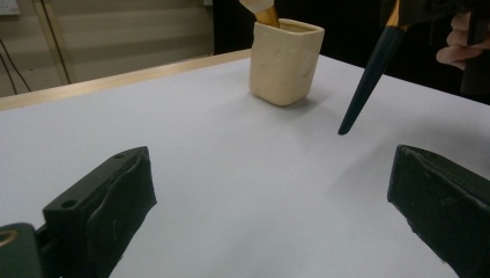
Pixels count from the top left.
What depth would a depth sensor at the camera report for the cup? In cm, please. Roughly is fine.
Answer:
33 cm
how wide would u say the cup is
In cm, please. Roughly is fine.
Answer:
10 cm
